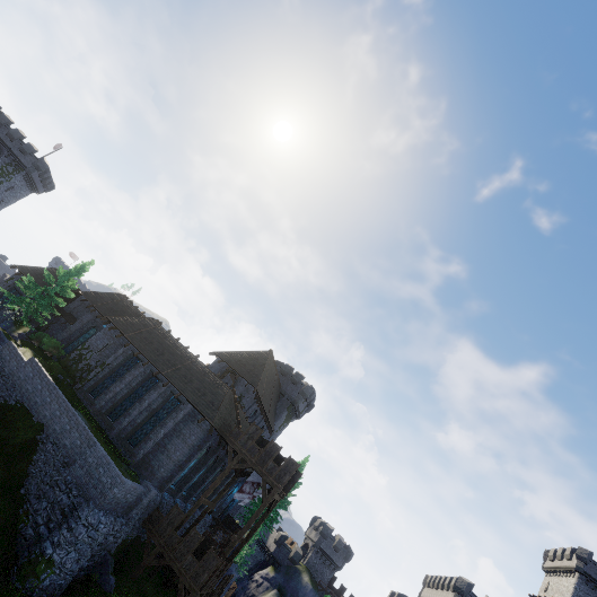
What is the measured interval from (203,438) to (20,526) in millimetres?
12253

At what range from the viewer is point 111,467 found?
2261 cm

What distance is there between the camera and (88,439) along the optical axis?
23.8 meters

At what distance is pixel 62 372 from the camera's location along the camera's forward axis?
31.7 m

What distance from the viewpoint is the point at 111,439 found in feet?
91.4

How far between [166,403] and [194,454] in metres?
4.67

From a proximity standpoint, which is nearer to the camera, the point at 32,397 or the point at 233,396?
the point at 32,397

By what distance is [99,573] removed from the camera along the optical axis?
22260mm

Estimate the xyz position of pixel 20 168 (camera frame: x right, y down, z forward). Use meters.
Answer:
(-43.03, -20.04, 53.90)

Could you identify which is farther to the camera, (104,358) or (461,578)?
(461,578)

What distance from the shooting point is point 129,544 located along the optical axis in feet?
85.4

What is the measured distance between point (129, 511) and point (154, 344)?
13846mm

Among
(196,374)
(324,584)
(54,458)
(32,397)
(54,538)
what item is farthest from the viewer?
(324,584)

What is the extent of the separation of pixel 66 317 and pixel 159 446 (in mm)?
20763

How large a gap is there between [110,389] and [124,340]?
4977 mm

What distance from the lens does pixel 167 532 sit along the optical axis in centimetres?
2611

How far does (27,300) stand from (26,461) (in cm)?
1566

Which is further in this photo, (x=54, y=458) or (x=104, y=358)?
(x=104, y=358)

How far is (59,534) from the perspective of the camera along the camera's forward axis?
19932 millimetres

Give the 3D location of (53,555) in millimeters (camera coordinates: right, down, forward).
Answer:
(-13122, 13754, 19221)

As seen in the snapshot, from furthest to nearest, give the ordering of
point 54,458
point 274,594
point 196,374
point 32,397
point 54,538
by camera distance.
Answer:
point 274,594
point 196,374
point 32,397
point 54,458
point 54,538

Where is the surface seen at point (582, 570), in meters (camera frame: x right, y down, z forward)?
(39.46, 37.85, 52.70)

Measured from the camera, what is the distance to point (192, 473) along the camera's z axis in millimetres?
31012
